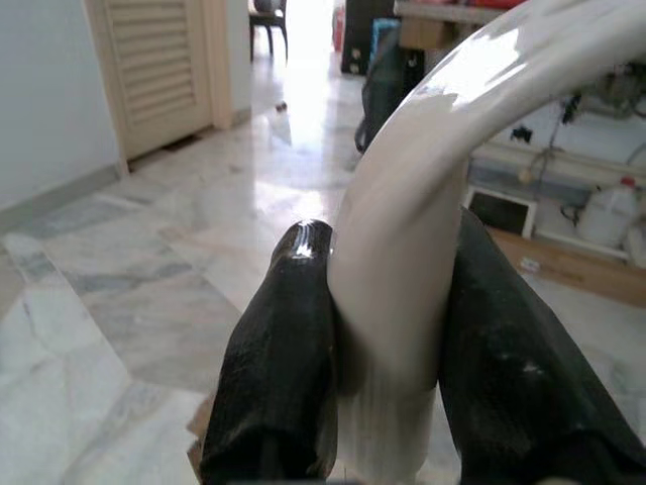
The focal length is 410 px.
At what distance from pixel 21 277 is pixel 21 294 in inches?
3.19

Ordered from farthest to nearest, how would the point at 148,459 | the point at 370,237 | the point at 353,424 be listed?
the point at 148,459
the point at 353,424
the point at 370,237

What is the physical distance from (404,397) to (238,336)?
0.033m

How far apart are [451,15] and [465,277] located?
1.327 metres

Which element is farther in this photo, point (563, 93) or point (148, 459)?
point (148, 459)

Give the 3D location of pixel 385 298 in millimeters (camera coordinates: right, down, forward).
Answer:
(9, 10, 61)

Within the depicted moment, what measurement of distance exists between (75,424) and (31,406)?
0.107 metres

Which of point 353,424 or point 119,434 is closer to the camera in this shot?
point 353,424

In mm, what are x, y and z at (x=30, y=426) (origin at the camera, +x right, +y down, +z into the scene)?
(-569, 377, 795)

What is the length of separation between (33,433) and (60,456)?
0.259 ft

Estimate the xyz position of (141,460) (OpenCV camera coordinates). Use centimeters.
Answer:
(-33.8, 42.2, 75.8)

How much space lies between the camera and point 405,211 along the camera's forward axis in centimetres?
5.5

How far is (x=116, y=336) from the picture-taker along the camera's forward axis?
97.1cm

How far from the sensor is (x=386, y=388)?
7.2 centimetres

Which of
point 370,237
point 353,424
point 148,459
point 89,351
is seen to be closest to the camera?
point 370,237

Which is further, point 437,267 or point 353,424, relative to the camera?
point 353,424

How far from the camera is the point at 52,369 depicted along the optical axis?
2.928 feet

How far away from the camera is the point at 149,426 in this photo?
31.73 inches

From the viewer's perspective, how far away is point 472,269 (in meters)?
0.066

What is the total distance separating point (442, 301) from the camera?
0.064 meters

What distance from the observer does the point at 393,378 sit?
0.230ft

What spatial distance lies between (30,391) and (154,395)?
0.256m

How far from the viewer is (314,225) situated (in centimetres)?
8.1
